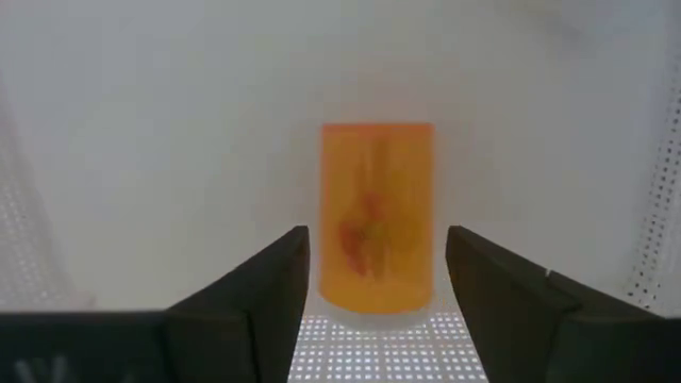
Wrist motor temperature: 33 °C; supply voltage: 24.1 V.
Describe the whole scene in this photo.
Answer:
Two dark gripper fingers reach in from the bottom corners, with an orange object with darker red markings between and just beyond them. It sits against a plain, pale grey surface. Panels or mesh with rows of small holes or dots show at the left, right and bottom.
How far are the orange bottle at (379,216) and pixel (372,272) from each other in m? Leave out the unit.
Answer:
0.025
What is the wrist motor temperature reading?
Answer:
The wrist motor temperature is 33 °C.
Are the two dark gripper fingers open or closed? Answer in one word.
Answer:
Open
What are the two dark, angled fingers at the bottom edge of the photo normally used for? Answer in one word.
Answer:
Gripping
